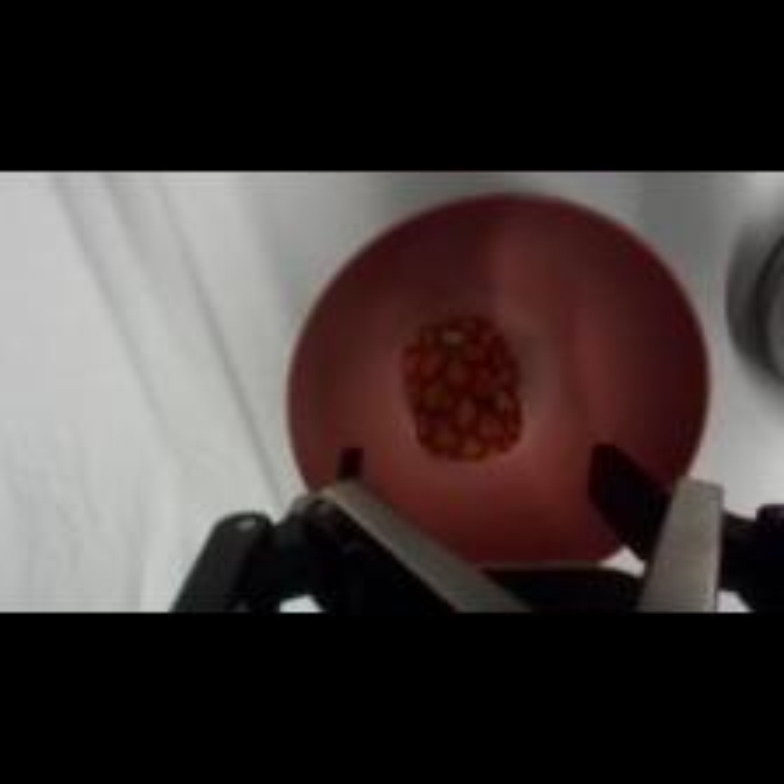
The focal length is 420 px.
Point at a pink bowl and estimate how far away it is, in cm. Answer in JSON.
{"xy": [607, 341], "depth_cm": 20.5}
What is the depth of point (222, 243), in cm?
21.8
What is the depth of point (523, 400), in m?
0.23
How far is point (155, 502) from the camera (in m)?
0.26
